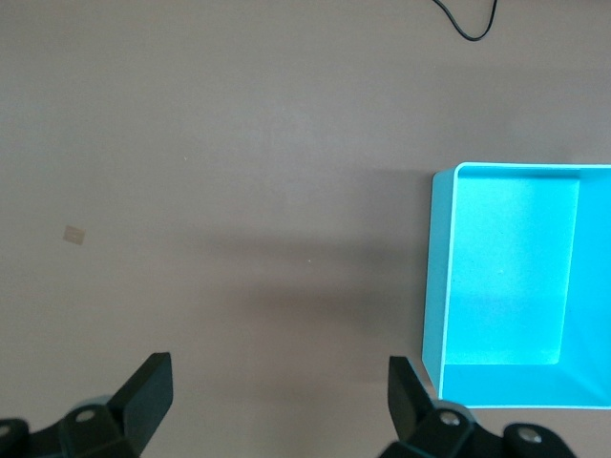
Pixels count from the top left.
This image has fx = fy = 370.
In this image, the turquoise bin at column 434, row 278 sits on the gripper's right.
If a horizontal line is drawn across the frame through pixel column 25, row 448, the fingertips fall above it.
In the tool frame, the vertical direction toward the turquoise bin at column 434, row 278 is down.
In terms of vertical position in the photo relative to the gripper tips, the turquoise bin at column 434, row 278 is further up.
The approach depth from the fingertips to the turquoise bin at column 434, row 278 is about 13.9 inches.
